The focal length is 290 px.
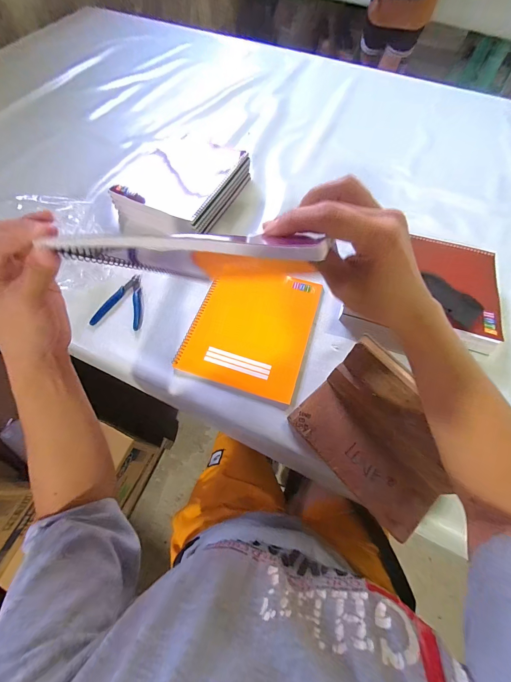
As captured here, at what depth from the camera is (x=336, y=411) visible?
0.43 meters

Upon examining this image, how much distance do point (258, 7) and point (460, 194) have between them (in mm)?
2137

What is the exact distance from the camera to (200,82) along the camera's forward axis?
92.1 cm

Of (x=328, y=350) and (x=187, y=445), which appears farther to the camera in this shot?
(x=187, y=445)

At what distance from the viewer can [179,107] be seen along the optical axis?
0.89m

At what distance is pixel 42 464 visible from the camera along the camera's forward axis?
273mm

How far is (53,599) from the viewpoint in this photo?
0.682 feet

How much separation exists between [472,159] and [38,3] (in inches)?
63.58

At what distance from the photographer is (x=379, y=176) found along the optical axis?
712 millimetres

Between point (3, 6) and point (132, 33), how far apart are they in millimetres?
427

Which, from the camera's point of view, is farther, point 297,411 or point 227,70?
point 227,70

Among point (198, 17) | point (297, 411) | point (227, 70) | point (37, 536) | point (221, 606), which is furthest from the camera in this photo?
point (198, 17)

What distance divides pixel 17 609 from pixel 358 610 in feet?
0.81

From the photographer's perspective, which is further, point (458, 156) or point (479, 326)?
point (458, 156)

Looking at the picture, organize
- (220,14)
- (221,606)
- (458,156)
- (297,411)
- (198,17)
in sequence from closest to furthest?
(221,606)
(297,411)
(458,156)
(198,17)
(220,14)

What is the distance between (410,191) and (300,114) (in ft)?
1.25

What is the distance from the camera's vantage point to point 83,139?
0.84 metres

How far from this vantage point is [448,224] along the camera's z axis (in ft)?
2.16

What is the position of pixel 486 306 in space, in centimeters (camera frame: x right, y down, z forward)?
(39.8, -6.0, 50.2)

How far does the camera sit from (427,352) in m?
0.23

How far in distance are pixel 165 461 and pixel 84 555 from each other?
948 millimetres

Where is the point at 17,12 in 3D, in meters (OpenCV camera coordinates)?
(-0.860, -1.188, 1.028)

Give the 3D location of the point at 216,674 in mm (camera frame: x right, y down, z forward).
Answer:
(-24, 200, 176)
